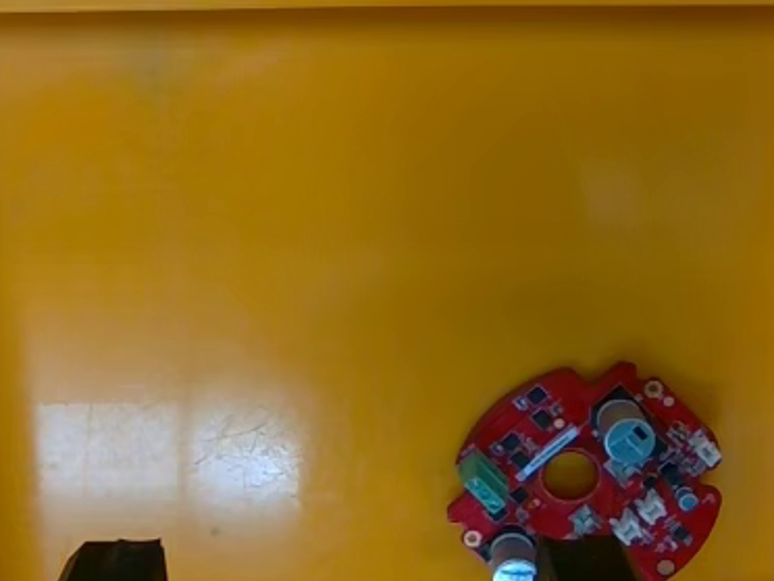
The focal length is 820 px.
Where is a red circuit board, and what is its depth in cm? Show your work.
Location: (662, 511)
Edge pixels: (463, 445), (715, 487)
Apparent size = sqrt((715 - 463)^2 + (487 - 445)^2) = 255 px
Real size: about 8.8 cm
Depth = focal length * real size / apparent size = 820 * 8.8 / 255 = 28.3 cm
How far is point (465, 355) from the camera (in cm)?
27.5
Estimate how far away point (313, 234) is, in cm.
26.0
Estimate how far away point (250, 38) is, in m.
0.24
